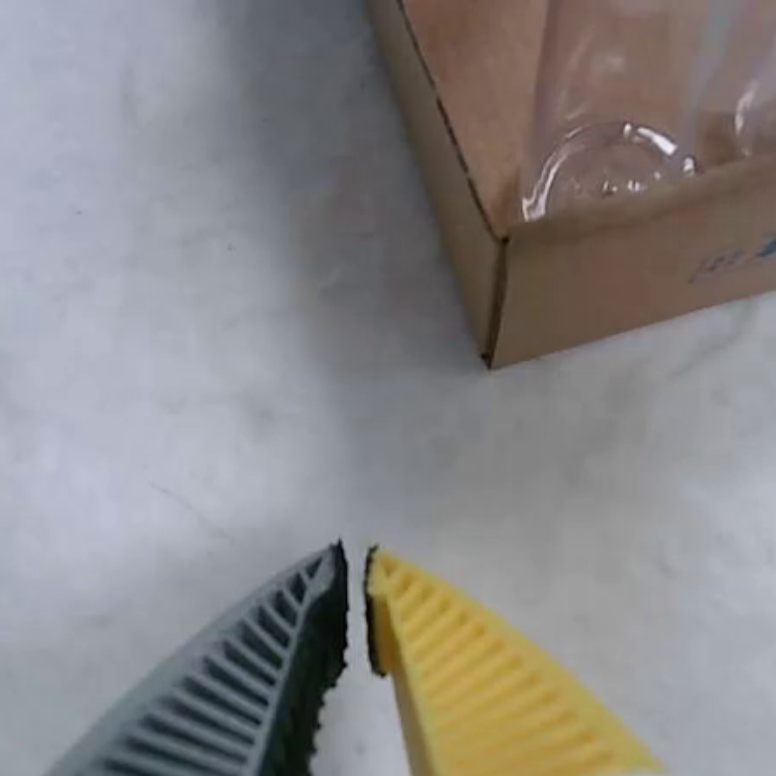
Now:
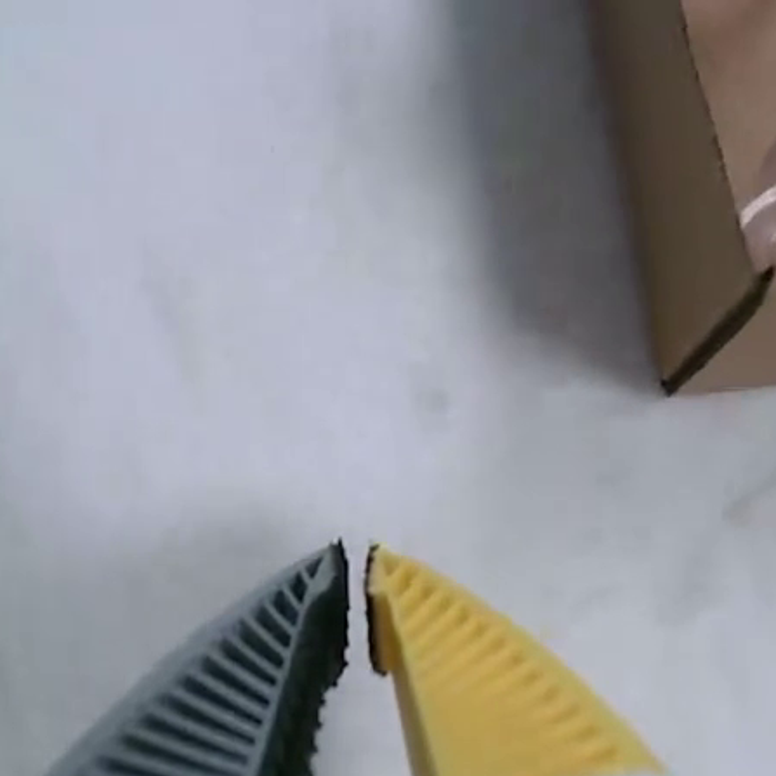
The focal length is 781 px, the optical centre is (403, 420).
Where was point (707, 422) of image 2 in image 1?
[536, 390]
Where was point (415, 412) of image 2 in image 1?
[264, 430]
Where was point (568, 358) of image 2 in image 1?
[400, 353]
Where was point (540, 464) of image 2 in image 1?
[388, 458]
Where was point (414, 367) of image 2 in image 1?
[255, 387]
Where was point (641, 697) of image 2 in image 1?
hidden
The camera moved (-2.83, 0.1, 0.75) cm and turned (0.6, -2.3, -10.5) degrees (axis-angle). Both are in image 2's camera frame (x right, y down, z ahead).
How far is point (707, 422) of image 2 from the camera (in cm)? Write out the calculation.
Match in image 1: (536, 390)
Lens distortion: small
Corrected for the turn = (536, 390) rotated by (-0.6, 2.3, 10.5) degrees = (571, 426)
Disparity in x = 571 − 707 = -136 px
Pixels from centre = 571 − 403 = 168 px
Depth = (focal length × move right − pixels from centre × move ahead) ÷ disparity = (781 × (-2.83) − 168 × 0.75) ÷ (-136) = (-2210.23 − 126) ÷ (-136) = -2336.23 ÷ (-136) = 17.2 cm
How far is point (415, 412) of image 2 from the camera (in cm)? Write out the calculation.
Match in image 1: (264, 430)
Lens distortion: small
Corrected for the turn = (264, 430) rotated by (-0.6, 2.3, 10.5) degrees = (296, 416)
Disparity in x = 296 − 415 = -119 px
Pixels from centre = 296 − 403 = -107 px
Depth = (focal length × move right − pixels from centre × move ahead) ÷ disparity = (781 × (-2.83) − (-107) × 0.75) ÷ (-119) = (-2210.23 − (-80.25)) ÷ (-119) = -2129.98 ÷ (-119) = 17.9 cm
